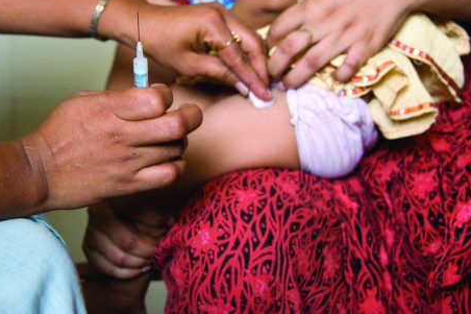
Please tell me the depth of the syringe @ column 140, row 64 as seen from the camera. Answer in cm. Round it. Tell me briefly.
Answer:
Roughly 59 centimeters.
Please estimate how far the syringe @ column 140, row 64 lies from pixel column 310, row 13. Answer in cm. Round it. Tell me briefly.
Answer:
Around 19 centimeters.
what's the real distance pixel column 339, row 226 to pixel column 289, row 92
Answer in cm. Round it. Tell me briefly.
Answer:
Somewhere around 13 centimeters.
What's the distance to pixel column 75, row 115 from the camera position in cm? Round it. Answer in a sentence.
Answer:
The camera is 60 centimeters from pixel column 75, row 115.
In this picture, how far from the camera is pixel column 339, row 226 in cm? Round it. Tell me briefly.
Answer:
70 centimeters, roughly.
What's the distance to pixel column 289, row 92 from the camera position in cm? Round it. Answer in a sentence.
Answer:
It's 76 centimeters away.
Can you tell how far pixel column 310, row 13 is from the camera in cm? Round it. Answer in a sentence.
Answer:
The camera is 72 centimeters from pixel column 310, row 13.
